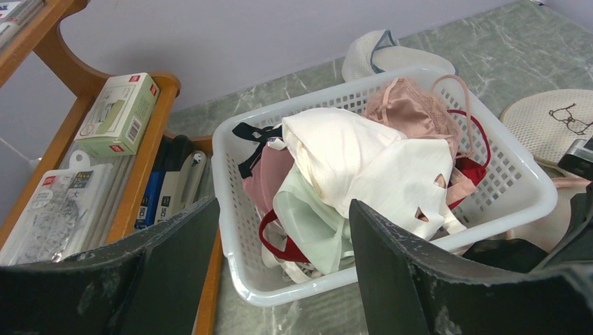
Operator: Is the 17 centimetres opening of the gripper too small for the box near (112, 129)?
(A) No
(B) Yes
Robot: (A) No
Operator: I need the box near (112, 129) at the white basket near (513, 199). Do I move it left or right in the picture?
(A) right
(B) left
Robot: (A) right
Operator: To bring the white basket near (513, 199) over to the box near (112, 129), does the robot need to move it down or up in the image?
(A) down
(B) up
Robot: (B) up
